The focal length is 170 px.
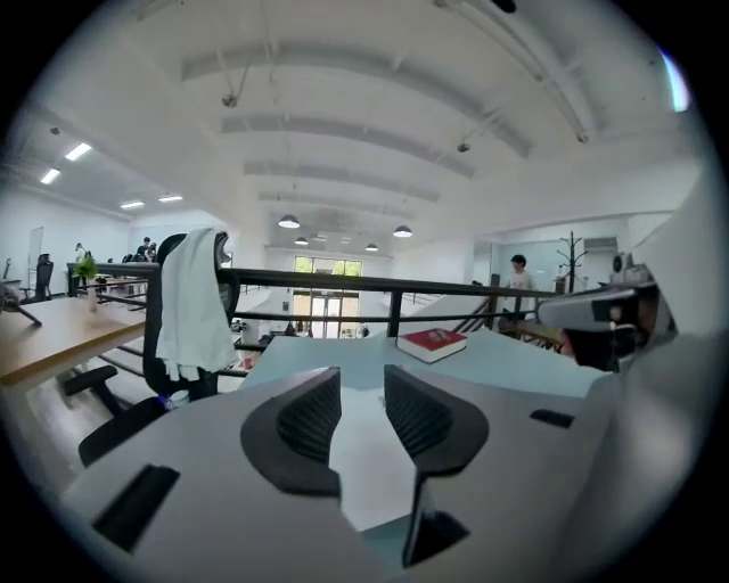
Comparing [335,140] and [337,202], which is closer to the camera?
[335,140]

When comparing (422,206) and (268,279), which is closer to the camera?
(268,279)

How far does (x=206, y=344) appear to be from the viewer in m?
0.419

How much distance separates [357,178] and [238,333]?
5859 mm

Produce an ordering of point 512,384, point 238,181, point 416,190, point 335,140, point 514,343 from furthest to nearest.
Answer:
point 416,190 → point 238,181 → point 335,140 → point 514,343 → point 512,384

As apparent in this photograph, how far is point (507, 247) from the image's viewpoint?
158.47 inches

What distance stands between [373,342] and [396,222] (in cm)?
593.8

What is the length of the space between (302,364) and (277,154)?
169.58 inches

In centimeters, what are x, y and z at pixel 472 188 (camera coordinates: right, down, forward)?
(277.5, -251.3, 361.7)

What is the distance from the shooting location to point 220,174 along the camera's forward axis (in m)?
2.587

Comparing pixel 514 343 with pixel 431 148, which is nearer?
pixel 514 343

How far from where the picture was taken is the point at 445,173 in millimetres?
3381

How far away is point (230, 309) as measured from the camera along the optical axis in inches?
18.90

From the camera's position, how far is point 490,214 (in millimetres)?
3187

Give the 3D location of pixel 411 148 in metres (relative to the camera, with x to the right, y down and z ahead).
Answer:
(0.954, -2.727, 2.793)

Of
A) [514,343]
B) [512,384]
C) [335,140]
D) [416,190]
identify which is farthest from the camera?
[416,190]

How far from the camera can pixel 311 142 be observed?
8.926 ft

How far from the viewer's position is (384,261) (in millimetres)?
6777

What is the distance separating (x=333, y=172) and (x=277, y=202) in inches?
80.37

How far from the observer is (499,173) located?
2.842 metres

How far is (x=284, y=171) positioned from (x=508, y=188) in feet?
16.475

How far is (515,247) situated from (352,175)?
478.9cm

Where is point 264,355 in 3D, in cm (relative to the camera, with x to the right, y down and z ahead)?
(-31.3, 22.1, 48.3)
